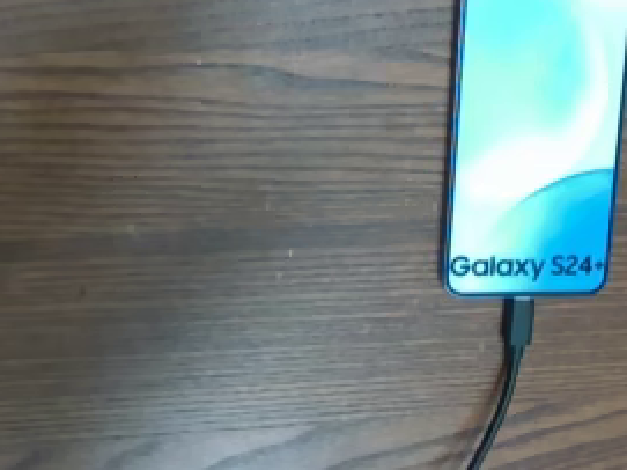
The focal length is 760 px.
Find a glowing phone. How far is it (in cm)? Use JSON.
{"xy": [540, 112], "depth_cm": 31.7}
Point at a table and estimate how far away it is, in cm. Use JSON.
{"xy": [105, 31], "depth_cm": 29.3}
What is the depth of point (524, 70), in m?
0.313
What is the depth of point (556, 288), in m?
0.329
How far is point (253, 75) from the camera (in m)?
0.304
